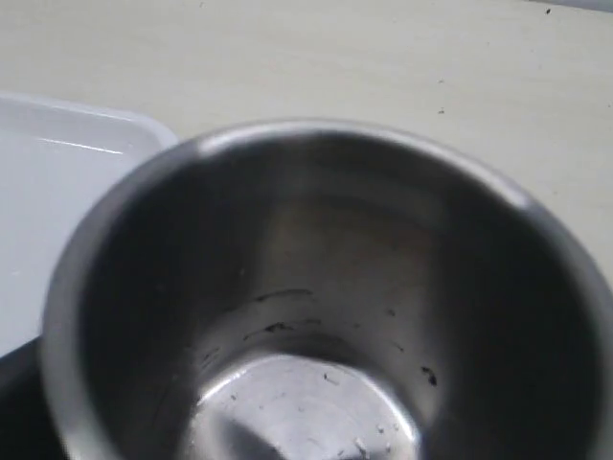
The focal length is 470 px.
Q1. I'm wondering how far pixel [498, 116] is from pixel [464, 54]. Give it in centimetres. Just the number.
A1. 7.1

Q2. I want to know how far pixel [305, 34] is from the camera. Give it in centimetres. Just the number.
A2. 30.0

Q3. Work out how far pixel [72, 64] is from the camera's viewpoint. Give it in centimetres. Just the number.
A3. 24.6

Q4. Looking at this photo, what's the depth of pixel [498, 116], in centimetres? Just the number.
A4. 25.3

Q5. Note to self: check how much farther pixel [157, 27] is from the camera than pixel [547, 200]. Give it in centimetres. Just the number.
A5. 7.9

